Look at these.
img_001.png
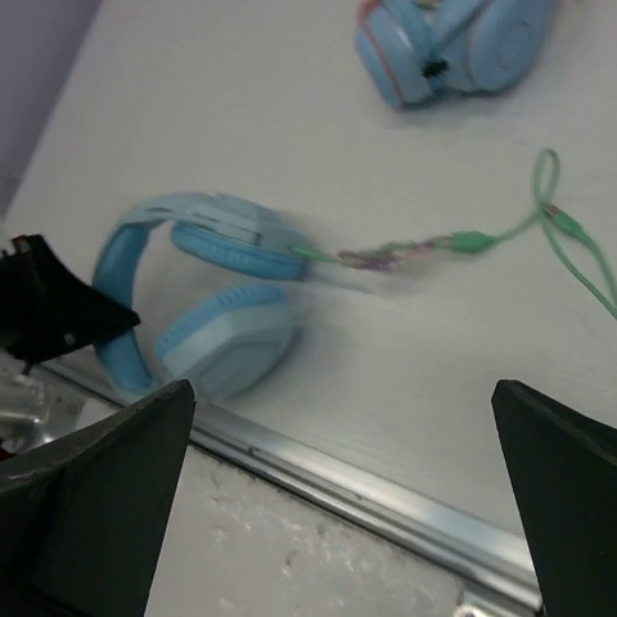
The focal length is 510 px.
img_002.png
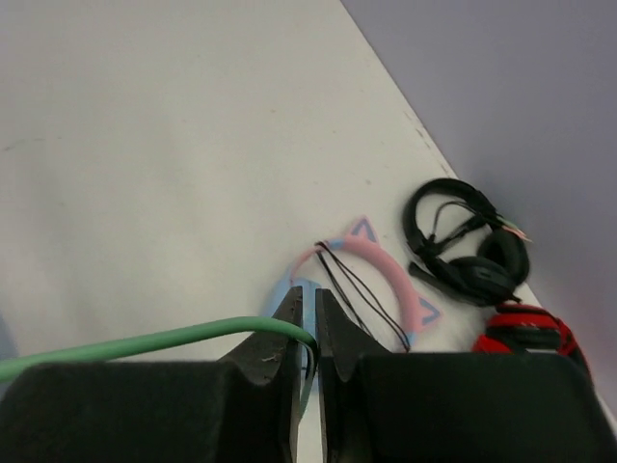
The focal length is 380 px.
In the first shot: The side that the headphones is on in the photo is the right.
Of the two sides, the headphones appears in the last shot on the right.
